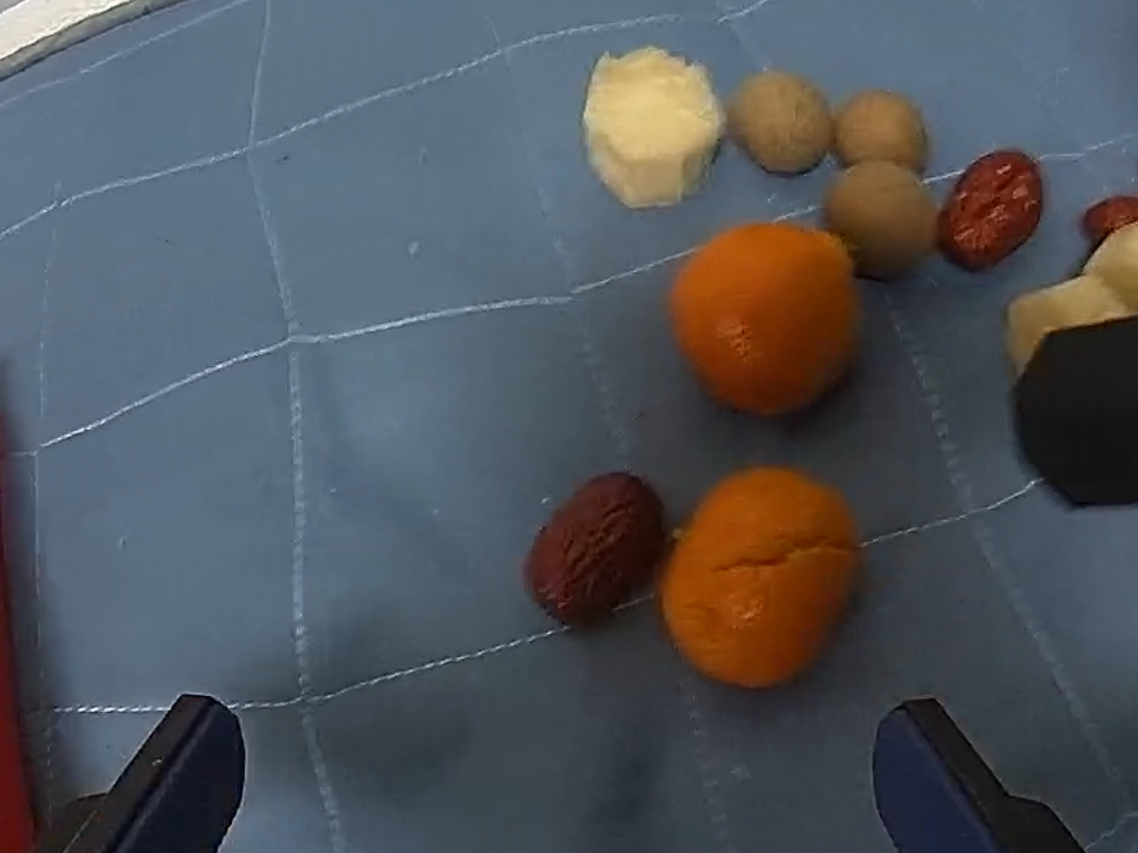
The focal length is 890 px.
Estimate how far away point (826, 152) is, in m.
0.173
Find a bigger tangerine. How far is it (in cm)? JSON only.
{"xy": [761, 301], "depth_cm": 14.3}
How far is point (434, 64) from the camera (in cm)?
20.7
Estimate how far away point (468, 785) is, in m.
0.138
